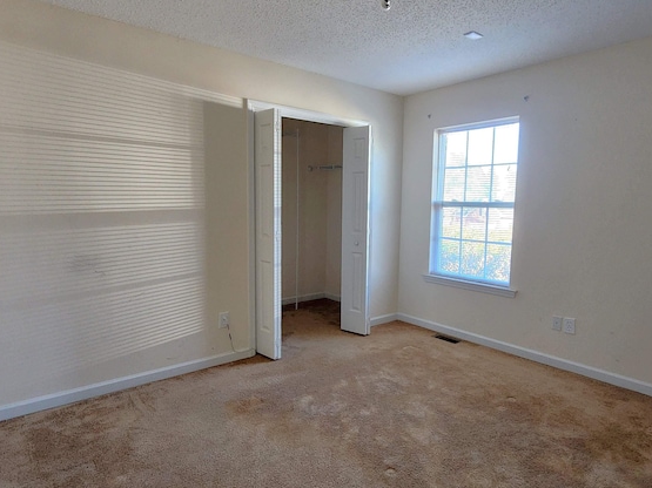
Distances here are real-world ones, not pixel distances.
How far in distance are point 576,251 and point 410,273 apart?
1.77m

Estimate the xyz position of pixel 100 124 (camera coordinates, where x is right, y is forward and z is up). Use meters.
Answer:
(-1.52, 2.87, 0.81)

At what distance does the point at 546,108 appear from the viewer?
342cm

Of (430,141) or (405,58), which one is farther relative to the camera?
(430,141)

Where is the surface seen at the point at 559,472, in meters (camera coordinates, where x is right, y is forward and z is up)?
(1.20, 2.07, -1.17)

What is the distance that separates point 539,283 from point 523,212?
0.63m

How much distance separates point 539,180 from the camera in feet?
11.4

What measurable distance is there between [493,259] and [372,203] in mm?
1377

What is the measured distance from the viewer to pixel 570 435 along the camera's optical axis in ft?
7.89

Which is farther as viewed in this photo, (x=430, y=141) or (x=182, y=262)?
(x=430, y=141)

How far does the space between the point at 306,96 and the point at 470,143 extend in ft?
5.54

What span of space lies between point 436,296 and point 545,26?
2.66 meters

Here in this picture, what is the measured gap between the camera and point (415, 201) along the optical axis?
4583 millimetres

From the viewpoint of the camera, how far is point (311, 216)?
5.78 meters

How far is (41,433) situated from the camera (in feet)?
8.10

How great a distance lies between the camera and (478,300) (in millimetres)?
4007

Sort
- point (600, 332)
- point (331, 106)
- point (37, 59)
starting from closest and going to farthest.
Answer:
point (37, 59)
point (600, 332)
point (331, 106)

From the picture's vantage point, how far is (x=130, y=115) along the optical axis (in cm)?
298

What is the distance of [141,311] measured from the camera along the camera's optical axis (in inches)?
123

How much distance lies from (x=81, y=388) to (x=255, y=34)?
276 cm

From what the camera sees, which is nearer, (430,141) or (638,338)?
(638,338)

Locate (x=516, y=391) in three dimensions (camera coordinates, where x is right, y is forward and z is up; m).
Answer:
(1.40, 2.99, -1.08)

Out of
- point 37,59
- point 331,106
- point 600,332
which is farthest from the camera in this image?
point 331,106
